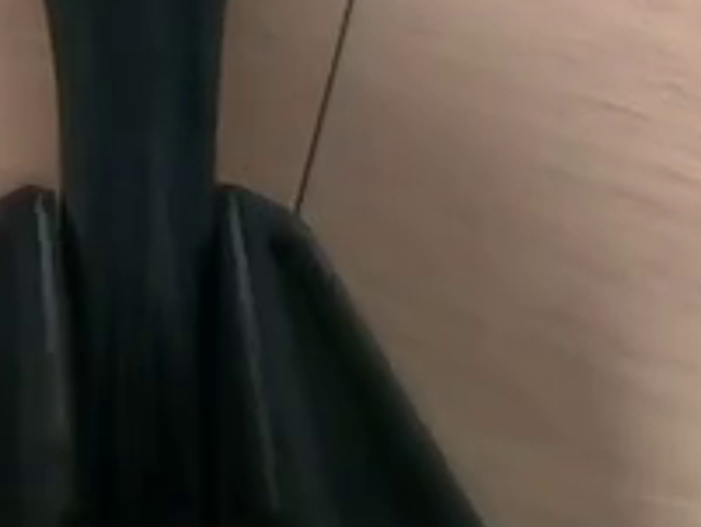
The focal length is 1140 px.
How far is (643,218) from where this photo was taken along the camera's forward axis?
0.139m

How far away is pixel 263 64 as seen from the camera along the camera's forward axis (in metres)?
0.133

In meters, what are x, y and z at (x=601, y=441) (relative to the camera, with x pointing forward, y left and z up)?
(0.129, -0.025, -0.019)

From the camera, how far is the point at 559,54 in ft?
0.473

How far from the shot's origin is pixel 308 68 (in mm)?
135

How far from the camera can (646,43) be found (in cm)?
14.8

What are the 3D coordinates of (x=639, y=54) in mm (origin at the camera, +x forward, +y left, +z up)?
(147, -33, 25)

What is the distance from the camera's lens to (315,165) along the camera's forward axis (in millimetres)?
131

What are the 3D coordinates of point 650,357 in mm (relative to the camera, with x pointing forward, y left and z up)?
(133, -30, -10)

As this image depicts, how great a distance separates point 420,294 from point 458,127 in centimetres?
2.1

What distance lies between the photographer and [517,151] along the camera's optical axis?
0.138 m

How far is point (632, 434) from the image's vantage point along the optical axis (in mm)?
130

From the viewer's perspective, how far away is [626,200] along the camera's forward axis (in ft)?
0.456

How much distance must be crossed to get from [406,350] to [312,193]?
0.020m
